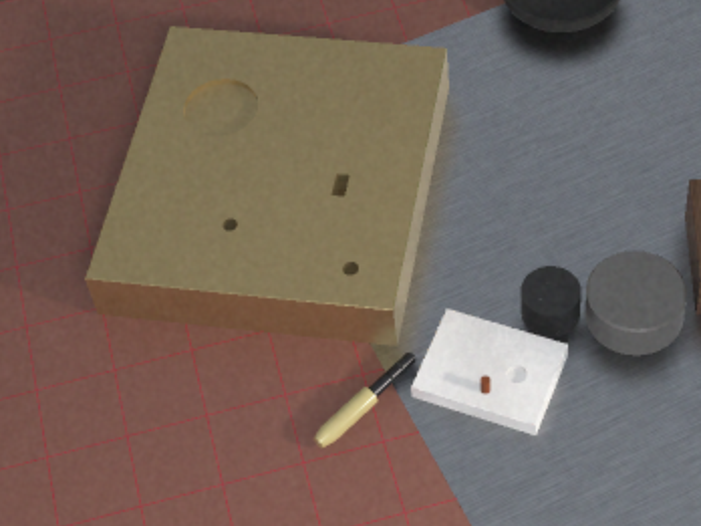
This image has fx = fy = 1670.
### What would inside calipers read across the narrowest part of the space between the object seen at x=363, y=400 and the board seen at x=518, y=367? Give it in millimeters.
4 millimeters

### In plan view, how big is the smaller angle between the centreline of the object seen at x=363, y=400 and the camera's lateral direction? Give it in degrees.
45°

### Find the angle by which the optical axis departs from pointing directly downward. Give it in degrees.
36°

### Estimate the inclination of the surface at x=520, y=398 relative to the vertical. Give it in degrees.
90°

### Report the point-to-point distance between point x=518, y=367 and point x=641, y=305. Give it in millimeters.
68 millimeters

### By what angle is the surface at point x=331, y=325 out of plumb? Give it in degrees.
0°

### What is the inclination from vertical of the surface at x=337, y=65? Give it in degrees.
90°

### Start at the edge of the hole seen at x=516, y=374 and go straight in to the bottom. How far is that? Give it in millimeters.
3 millimeters

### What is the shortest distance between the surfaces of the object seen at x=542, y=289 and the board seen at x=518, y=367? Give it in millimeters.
6 millimeters

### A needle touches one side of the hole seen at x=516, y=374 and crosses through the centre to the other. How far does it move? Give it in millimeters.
10 millimeters

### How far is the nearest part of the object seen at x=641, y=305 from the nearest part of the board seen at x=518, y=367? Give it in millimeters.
16 millimeters

